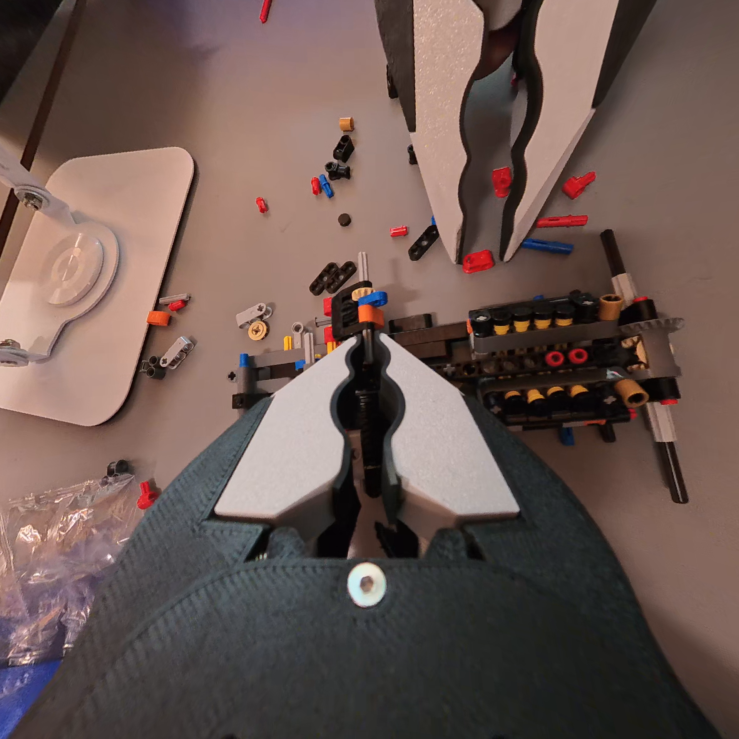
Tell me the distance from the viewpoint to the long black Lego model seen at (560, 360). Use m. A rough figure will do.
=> 0.12m.
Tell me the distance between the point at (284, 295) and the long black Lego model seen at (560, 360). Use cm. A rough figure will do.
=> 16cm.
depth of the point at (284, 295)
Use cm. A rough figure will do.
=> 20cm.
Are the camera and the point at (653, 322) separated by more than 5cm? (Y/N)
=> Y.
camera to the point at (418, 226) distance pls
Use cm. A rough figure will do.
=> 19cm.
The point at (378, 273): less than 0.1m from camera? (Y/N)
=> N.
